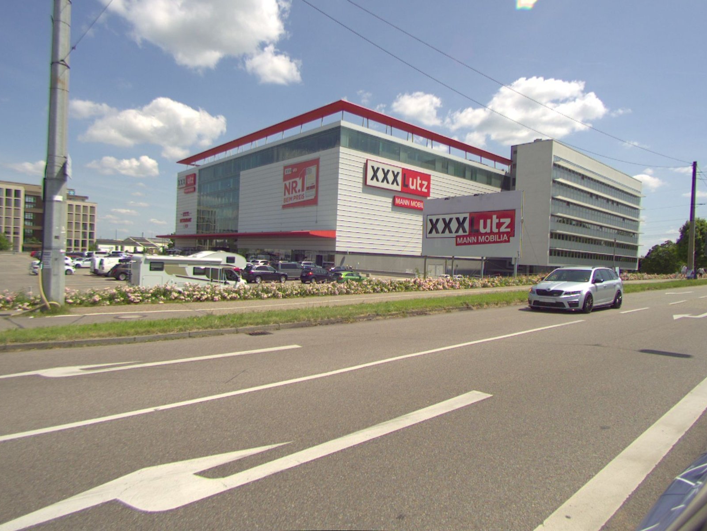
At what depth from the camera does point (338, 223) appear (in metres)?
73.7

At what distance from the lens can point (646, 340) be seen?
341 inches

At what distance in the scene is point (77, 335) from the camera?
7.91m

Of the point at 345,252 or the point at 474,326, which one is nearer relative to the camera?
the point at 474,326

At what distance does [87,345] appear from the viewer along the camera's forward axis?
25.5 ft

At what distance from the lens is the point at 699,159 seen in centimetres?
4489

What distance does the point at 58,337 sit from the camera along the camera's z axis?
25.6 feet

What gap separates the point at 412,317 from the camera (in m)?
11.8

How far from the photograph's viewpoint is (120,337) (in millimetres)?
8046

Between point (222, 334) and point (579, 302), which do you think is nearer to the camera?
point (222, 334)

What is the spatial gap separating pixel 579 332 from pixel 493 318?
240cm

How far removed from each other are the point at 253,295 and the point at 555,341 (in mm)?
9996

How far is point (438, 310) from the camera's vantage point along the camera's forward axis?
13.4 m

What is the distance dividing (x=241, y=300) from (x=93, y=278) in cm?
3673

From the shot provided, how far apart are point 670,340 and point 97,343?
10954 mm

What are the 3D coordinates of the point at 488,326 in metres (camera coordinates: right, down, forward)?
(3.14, 1.36, 10.36)

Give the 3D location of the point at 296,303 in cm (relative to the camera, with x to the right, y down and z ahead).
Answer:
(-176, 114, 1362)

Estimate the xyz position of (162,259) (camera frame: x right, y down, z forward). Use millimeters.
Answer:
(-11003, -368, 24923)

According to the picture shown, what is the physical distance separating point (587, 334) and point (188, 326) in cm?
825

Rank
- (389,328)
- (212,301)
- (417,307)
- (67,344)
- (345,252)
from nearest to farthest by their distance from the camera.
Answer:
(67,344)
(389,328)
(417,307)
(212,301)
(345,252)

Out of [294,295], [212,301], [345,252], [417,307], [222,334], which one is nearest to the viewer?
[222,334]

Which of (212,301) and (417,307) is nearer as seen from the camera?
(417,307)

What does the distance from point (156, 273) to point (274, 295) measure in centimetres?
1244
